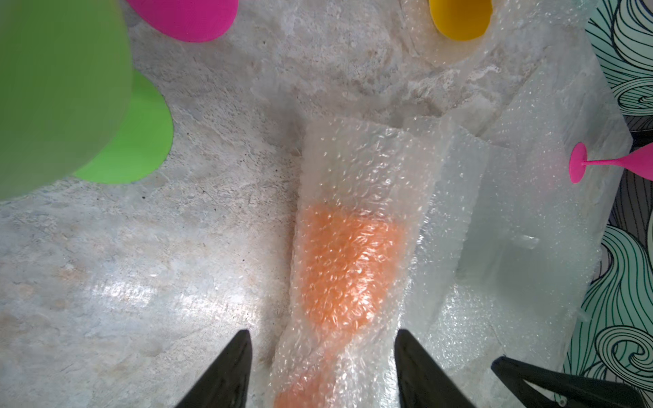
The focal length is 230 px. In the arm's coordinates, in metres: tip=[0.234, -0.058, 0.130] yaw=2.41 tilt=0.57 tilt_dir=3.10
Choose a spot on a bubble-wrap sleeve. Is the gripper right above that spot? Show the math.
Bubble-wrap sleeve: pixel (370, 169)
Spot straight below the gripper: (262, 253)
Gap right in the picture: about 0.057 m
Gap up in the picture: about 0.066 m
Picture right, in the arm's axes = (cos(yaw), sin(yaw)) = (cos(2.41), sin(2.41)) = (-0.744, 0.668)
Picture up, in the arm's axes = (-sin(yaw), cos(yaw)) = (-0.668, -0.744)
Move = gap right * picture right + gap up * picture up = 0.057 * (-0.744, 0.668) + 0.066 * (-0.668, -0.744) = (-0.086, -0.011) m
Goal = tip + move = (0.234, -0.058) + (-0.086, -0.011) = (0.148, -0.069) m
Distance to move = sqrt((-0.086)^2 + (-0.011)^2) = 0.087 m
Lined up (within 0.02 m)? 0.087 >= 0.02, so no
